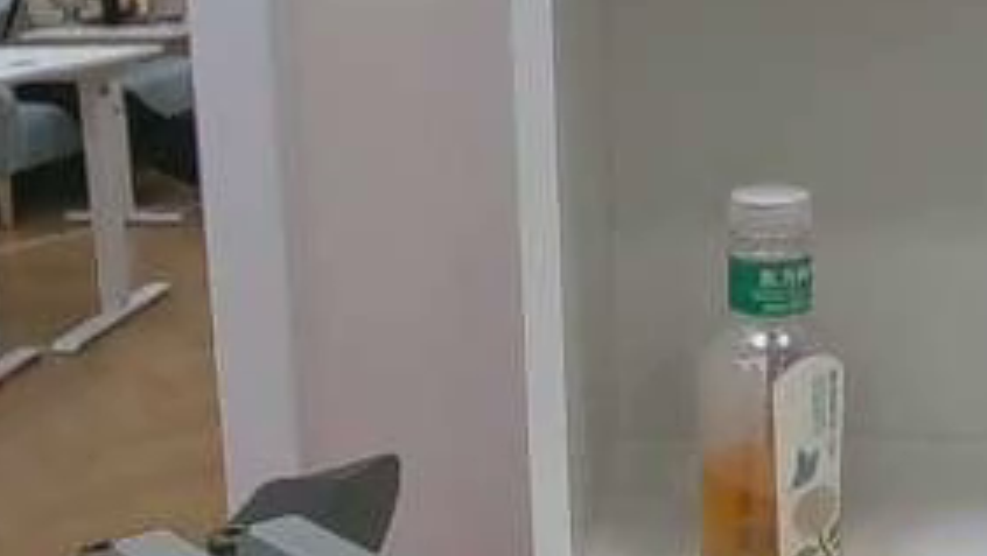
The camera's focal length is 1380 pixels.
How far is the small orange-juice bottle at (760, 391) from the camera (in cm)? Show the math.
Actual span ~ 6.9 cm
Edge pixels: (701, 391), (845, 391)
Apparent span = 845 - 701 = 144 px
Depth = focal length * actual span / apparent span = 1380 * 6.9 / 144 = 66.1 cm
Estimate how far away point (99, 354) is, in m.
3.483
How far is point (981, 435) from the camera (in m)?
0.878
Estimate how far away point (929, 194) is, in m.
0.855
